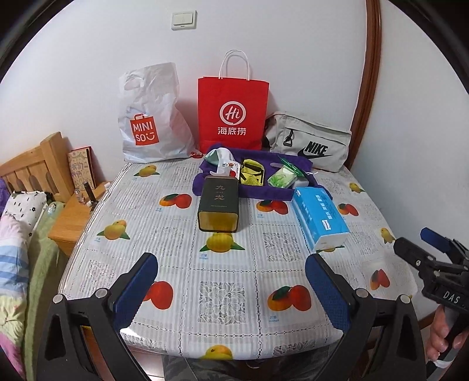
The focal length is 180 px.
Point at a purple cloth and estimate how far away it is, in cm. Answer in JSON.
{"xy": [264, 192], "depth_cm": 45.5}
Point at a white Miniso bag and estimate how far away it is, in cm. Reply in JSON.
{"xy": [149, 117], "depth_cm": 43.2}
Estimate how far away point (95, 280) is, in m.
0.253
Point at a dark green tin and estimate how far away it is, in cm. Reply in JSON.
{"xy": [218, 205], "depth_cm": 35.0}
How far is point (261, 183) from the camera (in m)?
0.490
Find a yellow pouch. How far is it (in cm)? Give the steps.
Position in the image: (252, 173)
Endpoints: (240, 171), (264, 173)
Size in the image = √((264 - 240)² + (173 - 171)²) = 24 px
True size ≈ 7.2 cm
Depth = focal length · true size / size in the image = 180 · 7.2 / 24 = 54.0 cm
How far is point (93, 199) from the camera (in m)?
0.632
